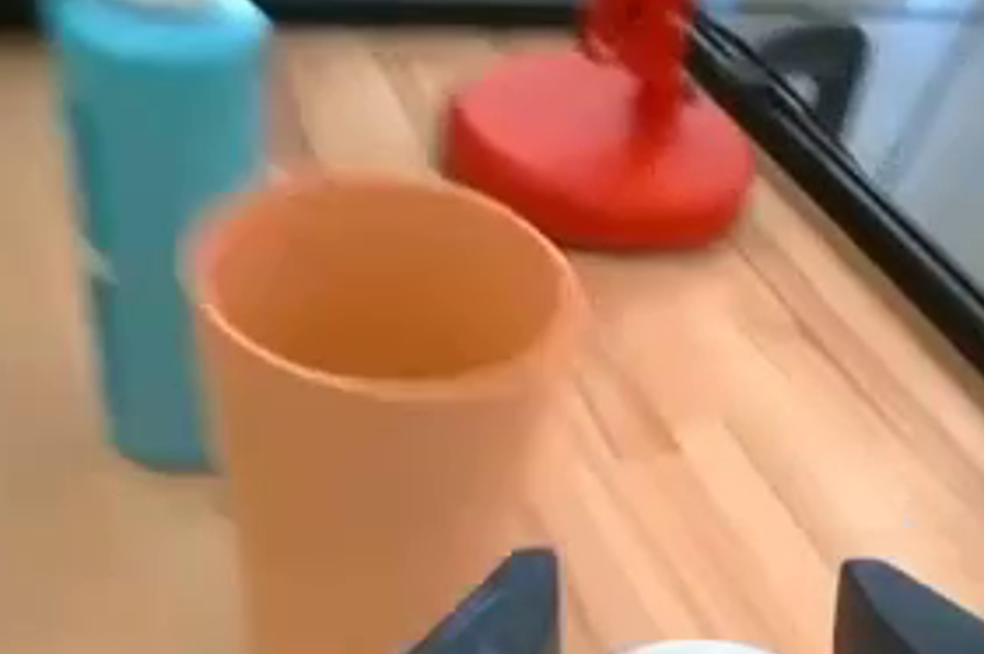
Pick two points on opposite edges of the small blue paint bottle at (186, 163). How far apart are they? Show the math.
Actual size ~ 4.5 cm
Endpoints: (79, 180), (259, 152)
Size in pixels = sqrt((259 - 79)**2 + (180 - 152)**2) = 182 px
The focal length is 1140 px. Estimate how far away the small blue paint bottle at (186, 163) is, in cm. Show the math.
Distance = focal length * actual size / size in pixels = 1140 * 4.5 / 182 = 28.2 cm
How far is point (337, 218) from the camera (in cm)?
25.1
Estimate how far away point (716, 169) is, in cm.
51.8
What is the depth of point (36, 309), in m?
0.394
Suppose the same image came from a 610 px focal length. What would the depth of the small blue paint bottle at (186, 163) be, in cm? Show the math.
Distance = focal length * actual size / size in pixels = 610 * 4.5 / 182 = 15.1 cm
